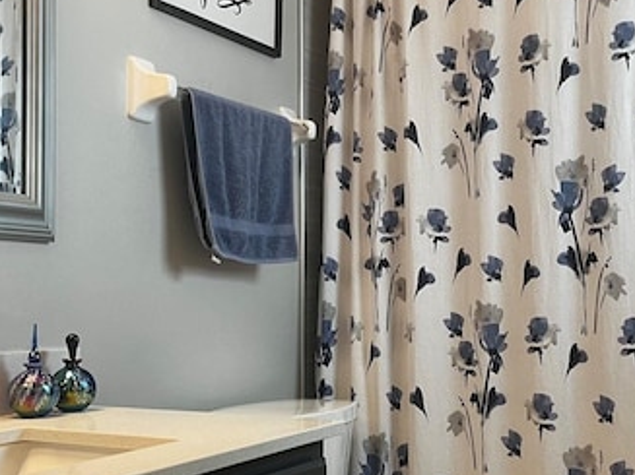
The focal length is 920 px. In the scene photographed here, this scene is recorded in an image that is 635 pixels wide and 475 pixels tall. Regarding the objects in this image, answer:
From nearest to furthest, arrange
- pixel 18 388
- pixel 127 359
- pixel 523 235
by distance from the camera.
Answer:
pixel 18 388, pixel 127 359, pixel 523 235

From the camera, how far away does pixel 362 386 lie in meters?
2.30

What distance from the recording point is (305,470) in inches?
52.8

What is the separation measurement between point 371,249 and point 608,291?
61 centimetres

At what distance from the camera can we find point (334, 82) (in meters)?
2.43

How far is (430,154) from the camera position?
2.28 meters

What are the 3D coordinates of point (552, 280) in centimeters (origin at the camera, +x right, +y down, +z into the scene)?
(54, 10, 209)

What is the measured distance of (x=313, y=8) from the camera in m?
2.53

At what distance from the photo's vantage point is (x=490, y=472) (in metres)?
2.14

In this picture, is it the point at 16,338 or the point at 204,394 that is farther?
the point at 204,394

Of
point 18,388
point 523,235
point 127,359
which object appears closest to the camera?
point 18,388

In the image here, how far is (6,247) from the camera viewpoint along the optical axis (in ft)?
5.12

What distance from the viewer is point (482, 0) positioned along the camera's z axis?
7.35 feet

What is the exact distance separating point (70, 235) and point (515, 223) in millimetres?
1025

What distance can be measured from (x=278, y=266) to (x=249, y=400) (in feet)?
1.13

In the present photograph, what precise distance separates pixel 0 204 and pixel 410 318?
3.52 ft

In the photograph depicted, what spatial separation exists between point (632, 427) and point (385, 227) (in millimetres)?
771

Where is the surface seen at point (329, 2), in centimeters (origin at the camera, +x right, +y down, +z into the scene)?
(3, -65, 260)

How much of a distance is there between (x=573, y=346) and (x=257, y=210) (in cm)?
78

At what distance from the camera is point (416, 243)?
2.27 metres

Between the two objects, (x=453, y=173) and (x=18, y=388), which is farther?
(x=453, y=173)

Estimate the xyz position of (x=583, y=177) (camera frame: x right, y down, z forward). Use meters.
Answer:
(0.61, -0.14, 2.08)

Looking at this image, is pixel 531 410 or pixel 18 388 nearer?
pixel 18 388
